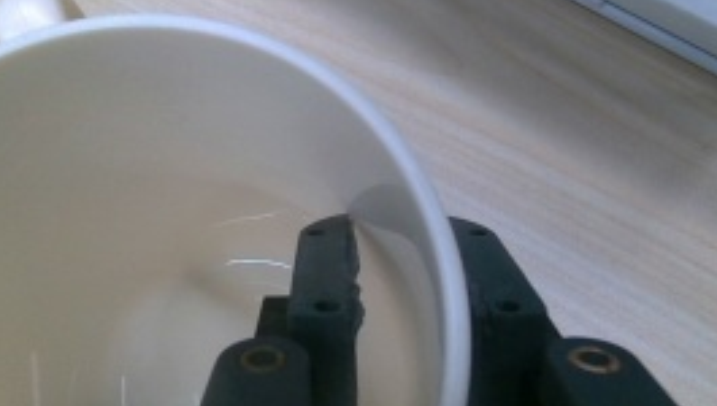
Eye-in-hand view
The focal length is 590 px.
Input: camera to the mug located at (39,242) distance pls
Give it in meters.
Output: About 0.132m.
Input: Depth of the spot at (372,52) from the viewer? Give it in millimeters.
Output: About 187mm.
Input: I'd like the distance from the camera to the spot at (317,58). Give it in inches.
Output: About 7.4in.
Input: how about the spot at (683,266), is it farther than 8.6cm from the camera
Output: Yes.
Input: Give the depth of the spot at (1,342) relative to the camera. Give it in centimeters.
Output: About 12.6cm.
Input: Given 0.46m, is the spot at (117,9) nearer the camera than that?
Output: Yes.
